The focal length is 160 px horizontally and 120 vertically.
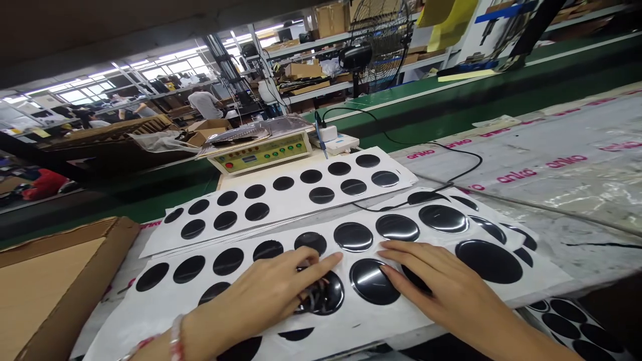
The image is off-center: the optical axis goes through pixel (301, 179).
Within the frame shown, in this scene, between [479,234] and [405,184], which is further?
[405,184]

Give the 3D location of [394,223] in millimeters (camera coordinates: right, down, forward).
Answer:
(144, 90, 241)

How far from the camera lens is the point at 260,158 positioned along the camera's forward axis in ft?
1.372

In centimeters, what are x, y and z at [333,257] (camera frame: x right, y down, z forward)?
(3.8, 12.5, 18.9)

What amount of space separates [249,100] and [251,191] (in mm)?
2039

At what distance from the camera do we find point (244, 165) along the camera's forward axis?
424 millimetres

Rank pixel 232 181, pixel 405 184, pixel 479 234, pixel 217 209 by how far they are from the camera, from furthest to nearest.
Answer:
pixel 232 181
pixel 217 209
pixel 405 184
pixel 479 234

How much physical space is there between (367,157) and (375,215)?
0.575 feet

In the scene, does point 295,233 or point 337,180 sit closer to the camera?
point 295,233

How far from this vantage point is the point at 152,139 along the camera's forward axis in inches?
26.04

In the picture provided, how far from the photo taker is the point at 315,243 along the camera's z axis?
0.799 feet

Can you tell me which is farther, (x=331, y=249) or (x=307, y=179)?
(x=307, y=179)

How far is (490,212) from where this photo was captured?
231mm

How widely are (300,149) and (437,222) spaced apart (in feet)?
1.113

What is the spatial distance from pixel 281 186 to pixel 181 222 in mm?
236

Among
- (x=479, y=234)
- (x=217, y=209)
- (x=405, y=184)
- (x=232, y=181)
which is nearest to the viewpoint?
(x=479, y=234)

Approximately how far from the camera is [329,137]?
0.429 metres

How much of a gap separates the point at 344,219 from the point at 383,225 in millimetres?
59

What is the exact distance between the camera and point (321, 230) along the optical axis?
255mm

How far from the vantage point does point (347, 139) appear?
1.408ft

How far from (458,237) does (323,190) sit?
0.687 ft

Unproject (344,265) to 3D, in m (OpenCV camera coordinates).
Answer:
(0.057, 0.153, 0.209)

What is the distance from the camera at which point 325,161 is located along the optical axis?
384mm
